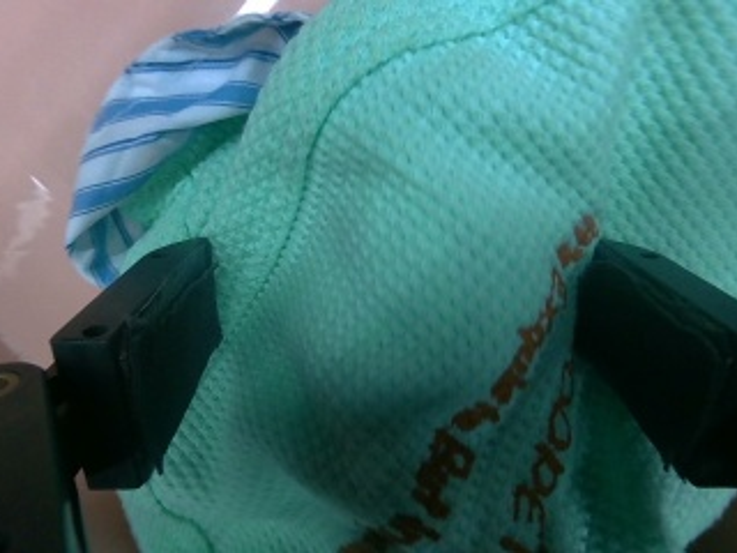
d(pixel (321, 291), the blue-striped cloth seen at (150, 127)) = 4.5 centimeters
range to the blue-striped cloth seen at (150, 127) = 9.1 centimeters
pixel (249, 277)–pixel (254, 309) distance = 0.6 centimeters
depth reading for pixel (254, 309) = 9.0 centimeters
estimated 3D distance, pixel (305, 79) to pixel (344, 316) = 3.8 centimeters
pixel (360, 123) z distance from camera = 7.7 centimeters
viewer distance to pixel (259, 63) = 9.3 centimeters
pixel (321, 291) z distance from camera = 8.3 centimeters
